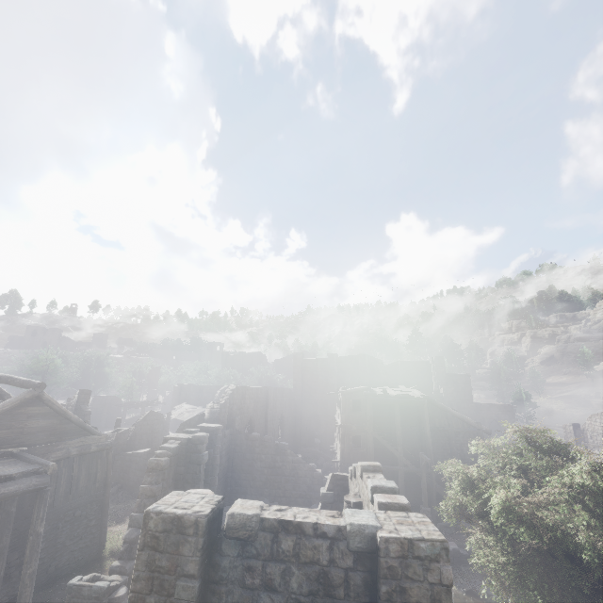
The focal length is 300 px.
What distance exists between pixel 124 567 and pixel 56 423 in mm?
7362

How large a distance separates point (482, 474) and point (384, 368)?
29860 millimetres

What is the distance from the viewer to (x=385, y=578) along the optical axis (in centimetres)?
555

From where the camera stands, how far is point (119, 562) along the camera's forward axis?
11797 mm

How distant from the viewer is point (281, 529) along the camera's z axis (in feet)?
20.2

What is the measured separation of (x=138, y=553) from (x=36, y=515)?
9638 millimetres

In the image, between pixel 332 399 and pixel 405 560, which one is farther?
pixel 332 399

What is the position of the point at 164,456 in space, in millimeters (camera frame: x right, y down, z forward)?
(-6582, 7442, 14477)

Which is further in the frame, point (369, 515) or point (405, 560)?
point (369, 515)

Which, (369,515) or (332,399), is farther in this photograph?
(332,399)

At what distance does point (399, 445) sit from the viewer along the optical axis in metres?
24.0

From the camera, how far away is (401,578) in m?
5.53

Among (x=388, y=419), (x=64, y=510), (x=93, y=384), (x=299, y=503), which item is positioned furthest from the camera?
(x=93, y=384)

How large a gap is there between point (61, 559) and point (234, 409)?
43.5ft

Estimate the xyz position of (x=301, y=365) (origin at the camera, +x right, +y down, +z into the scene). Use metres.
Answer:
(-0.07, 9.01, 42.72)

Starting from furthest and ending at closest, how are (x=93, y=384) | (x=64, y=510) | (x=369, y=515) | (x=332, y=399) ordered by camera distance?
(x=93, y=384)
(x=332, y=399)
(x=64, y=510)
(x=369, y=515)

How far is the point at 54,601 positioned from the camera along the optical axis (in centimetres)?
1249

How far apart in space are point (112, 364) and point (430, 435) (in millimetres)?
64219

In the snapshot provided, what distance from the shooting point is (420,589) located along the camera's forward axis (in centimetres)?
547

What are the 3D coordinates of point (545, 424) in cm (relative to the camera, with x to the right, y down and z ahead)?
(4799, 2423, 5941)

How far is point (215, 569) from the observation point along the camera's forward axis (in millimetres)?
6016

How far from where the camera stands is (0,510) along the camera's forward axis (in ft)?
40.0

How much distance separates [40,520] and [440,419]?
1053 inches
